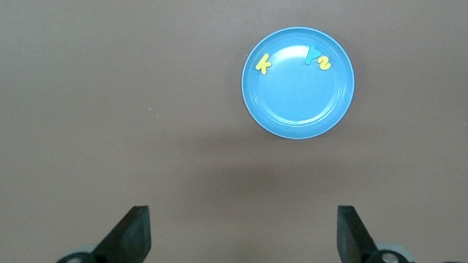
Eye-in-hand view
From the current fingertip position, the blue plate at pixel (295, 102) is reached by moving 2.5 inches right, 0.4 inches up and 16.2 inches forward.
